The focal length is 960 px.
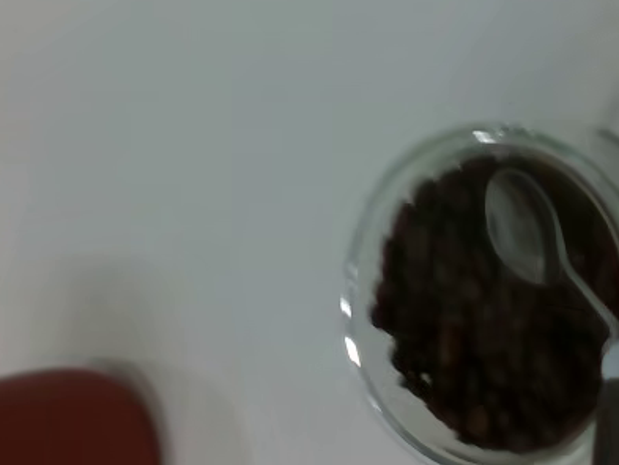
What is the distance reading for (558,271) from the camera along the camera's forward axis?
0.744 feet

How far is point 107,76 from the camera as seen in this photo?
471mm

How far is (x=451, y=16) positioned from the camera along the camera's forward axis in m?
0.33

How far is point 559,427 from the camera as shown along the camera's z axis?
223mm

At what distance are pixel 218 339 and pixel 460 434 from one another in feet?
0.61

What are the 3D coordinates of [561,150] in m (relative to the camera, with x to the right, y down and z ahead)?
(0.059, -0.019, 0.224)

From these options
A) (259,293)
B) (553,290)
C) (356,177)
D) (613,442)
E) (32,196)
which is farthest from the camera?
(32,196)

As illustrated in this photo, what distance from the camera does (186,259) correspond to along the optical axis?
42.4cm

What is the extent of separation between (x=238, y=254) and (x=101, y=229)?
0.318 ft

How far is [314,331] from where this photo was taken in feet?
1.22

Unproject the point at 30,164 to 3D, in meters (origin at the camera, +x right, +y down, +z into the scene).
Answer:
(-0.148, -0.036, 0.513)

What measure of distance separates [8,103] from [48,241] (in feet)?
0.29

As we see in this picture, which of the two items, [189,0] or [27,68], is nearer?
[189,0]

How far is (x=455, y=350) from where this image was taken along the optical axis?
0.24m

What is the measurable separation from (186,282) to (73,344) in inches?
3.49

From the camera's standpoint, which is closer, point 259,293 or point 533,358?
point 533,358

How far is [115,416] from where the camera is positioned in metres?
0.42
